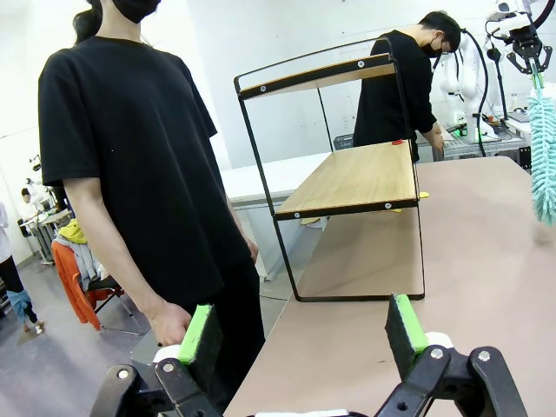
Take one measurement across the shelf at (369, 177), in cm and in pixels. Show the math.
Physical size: about 19.9 cm
Opposite edges: (298, 187), (415, 172)
Apparent size = sqrt((415 - 298)^2 + (187 - 172)^2) = 118 px
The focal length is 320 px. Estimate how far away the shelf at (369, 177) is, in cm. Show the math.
Distance from the camera = focal length * physical size / apparent size = 320 * 19.9 / 118 = 54.0 cm
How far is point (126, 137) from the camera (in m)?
0.533
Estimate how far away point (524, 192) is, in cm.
62.1
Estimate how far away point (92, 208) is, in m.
0.514
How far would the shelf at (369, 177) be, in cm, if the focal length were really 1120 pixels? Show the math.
Distance from the camera = focal length * physical size / apparent size = 1120 * 19.9 / 118 = 188.9 cm
